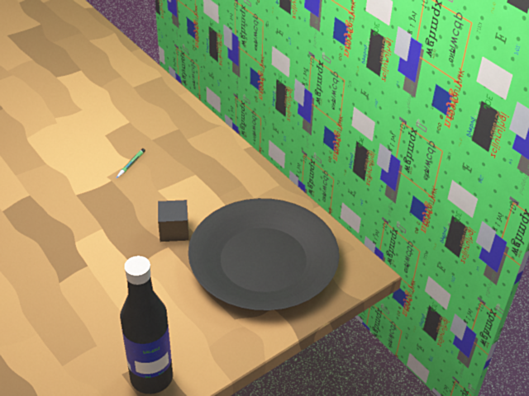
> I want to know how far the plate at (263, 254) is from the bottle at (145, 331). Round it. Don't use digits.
Thirty-three centimetres
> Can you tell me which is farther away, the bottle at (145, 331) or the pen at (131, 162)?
The pen
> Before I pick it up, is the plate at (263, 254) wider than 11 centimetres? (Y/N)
Y
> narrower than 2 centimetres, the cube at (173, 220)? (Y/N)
N
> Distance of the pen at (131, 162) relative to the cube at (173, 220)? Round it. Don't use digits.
Twenty-one centimetres
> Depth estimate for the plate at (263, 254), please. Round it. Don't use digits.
One hundred thirty centimetres
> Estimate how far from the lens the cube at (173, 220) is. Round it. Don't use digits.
One hundred twenty-nine centimetres
